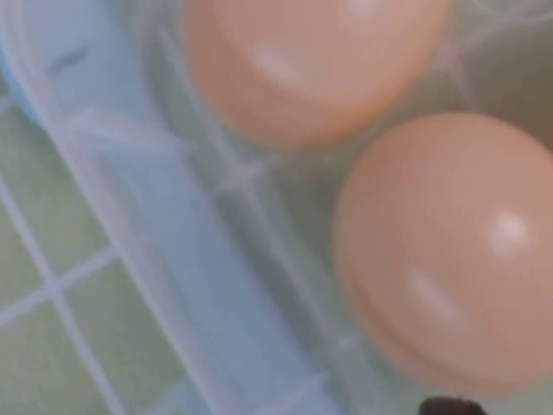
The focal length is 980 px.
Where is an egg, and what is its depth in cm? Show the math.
Position in the image: (318, 4)
Edges: (185, 7), (450, 7)
Apparent span = 450 − 185 = 265 px
True span ≈ 4.7 cm
Distance from the camera = focal length × true span ÷ apparent span = 980 × 4.7 ÷ 265 = 17.4 cm
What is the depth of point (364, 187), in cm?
16.2
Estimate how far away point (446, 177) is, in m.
0.156
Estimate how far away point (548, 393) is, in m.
0.195
